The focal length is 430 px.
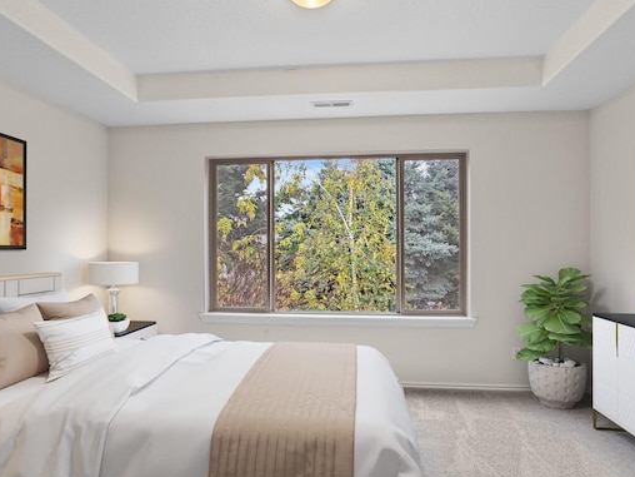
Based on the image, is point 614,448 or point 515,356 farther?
point 515,356

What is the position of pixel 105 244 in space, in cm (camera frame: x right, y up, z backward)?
(-211, -7, -421)

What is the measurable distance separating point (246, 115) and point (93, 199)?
1648mm

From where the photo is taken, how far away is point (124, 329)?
11.2 feet

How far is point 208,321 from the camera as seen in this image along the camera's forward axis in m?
4.14

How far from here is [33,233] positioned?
10.7 ft

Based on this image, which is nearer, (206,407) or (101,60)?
(206,407)

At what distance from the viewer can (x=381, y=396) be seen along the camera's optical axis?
6.40 feet

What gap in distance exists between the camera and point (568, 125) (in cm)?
386

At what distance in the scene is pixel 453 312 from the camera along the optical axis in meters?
4.05

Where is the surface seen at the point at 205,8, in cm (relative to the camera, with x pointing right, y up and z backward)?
(-66, 136, -255)

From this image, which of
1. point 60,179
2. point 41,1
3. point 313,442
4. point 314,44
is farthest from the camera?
point 60,179

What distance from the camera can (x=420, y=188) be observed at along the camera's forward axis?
413 cm

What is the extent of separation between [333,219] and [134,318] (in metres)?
2.21

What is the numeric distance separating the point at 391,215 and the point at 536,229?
4.22 feet

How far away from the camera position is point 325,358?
2.52 metres

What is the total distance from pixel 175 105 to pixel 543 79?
2.91 m

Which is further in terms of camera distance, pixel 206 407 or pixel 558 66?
pixel 558 66

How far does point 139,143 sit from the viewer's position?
4.23 metres

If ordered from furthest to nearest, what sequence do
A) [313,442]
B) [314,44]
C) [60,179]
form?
[60,179] → [314,44] → [313,442]

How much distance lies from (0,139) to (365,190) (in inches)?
116

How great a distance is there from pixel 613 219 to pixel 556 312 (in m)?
0.87

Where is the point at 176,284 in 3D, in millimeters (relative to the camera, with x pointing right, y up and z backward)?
(-1388, -459, -4175)
